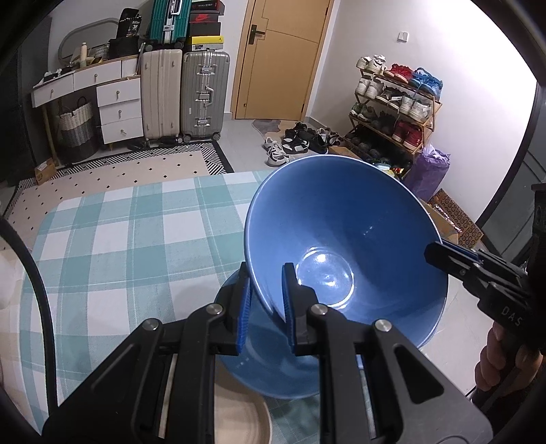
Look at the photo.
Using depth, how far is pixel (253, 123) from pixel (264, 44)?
Around 111.8 cm

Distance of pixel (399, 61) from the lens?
Around 146.0 cm

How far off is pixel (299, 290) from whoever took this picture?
Around 9.8 cm

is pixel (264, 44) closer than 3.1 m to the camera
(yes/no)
Yes

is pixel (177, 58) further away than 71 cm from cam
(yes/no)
Yes

